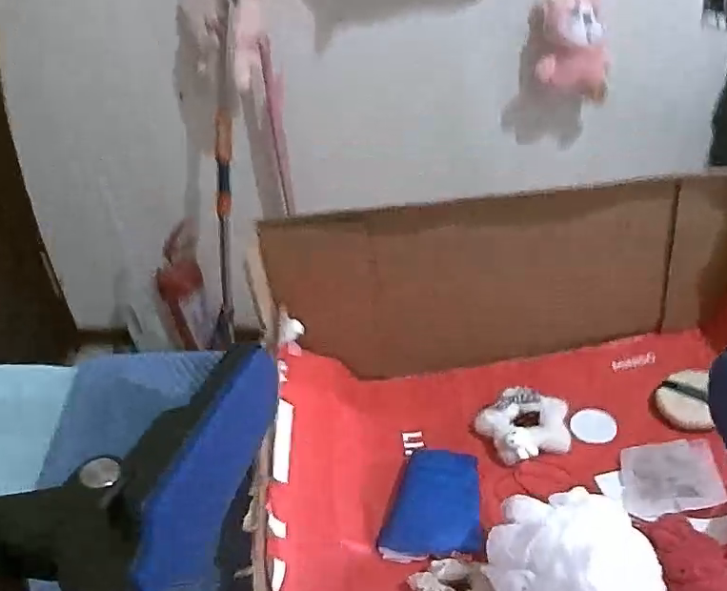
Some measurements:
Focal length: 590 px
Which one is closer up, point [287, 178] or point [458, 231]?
point [458, 231]
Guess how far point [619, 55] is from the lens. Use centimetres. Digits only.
115.0
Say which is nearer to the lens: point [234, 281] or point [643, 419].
point [643, 419]
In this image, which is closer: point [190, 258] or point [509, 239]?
point [509, 239]
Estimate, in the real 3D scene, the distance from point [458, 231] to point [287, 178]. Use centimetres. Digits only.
104.0
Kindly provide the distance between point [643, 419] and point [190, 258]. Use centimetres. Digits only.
130.4
